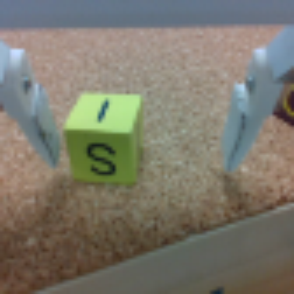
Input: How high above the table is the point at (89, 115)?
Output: 0.036 m
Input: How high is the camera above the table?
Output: 0.140 m
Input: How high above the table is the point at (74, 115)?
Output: 0.036 m
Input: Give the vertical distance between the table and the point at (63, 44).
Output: 0.000 m
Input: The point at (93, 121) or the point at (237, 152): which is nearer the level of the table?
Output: the point at (237, 152)
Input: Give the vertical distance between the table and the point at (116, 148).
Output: 0.025 m
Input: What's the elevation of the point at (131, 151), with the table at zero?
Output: 0.024 m
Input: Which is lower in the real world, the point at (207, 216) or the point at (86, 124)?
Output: the point at (207, 216)
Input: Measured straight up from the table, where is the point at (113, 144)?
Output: 0.028 m
